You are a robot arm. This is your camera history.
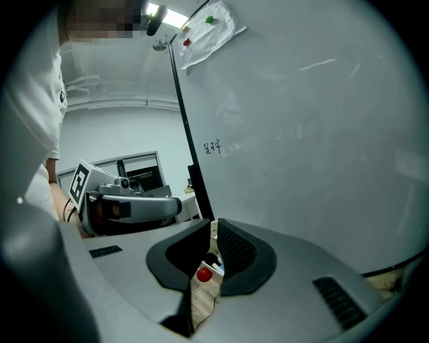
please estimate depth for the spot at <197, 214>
2.31 meters

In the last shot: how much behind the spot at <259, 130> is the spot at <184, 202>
1.42 meters

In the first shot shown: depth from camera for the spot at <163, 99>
1.76 meters

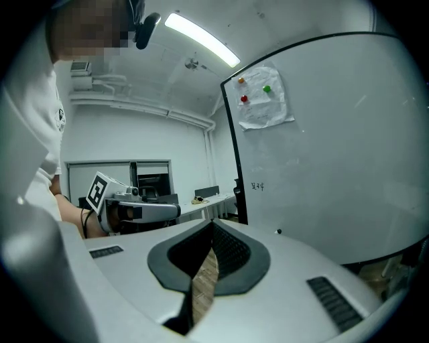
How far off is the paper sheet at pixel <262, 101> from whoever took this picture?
0.32 meters

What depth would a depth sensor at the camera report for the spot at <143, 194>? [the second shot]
1.03 meters

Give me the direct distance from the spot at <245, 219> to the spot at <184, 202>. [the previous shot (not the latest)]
1.53 meters

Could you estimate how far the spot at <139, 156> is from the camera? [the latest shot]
1.79 meters

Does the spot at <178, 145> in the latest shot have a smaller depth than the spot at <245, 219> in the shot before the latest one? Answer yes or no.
no

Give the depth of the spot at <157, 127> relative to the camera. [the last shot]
2.07 meters

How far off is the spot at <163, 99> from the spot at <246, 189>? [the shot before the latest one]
2.51 meters

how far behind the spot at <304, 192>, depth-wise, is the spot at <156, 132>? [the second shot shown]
1.79 meters

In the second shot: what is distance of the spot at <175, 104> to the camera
2.26 meters

